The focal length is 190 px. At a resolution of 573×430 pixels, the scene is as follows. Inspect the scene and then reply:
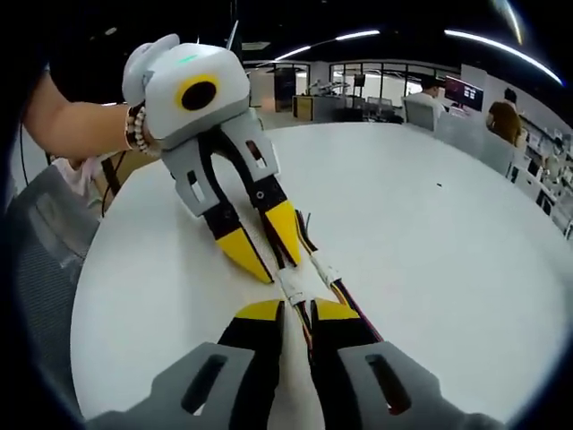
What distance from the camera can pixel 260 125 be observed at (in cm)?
13.6

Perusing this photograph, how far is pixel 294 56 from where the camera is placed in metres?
4.460

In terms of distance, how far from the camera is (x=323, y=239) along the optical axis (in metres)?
0.176

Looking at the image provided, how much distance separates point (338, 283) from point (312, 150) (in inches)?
12.38

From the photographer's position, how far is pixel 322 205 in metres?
0.219

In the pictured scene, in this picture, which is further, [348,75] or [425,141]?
[348,75]

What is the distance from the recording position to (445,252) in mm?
150

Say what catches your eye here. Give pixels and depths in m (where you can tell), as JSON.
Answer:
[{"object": "connector", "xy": [300, 284], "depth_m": 0.138}, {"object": "person", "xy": [511, 116]}, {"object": "chair", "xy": [39, 241]}]

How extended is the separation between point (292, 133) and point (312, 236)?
42.2cm

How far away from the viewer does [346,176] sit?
282mm

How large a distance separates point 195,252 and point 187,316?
68mm

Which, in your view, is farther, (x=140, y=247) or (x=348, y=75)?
(x=348, y=75)

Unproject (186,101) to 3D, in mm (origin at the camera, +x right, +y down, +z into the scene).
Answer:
(-63, -69, 83)

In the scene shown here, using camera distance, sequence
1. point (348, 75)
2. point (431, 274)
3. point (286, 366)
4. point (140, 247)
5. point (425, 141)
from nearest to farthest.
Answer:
point (286, 366)
point (431, 274)
point (140, 247)
point (425, 141)
point (348, 75)

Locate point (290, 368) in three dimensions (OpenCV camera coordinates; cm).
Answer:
(-0.2, 9.1, 8.8)

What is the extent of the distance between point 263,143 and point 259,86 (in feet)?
20.813

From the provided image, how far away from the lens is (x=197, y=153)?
124 millimetres

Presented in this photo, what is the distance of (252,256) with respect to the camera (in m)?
0.130
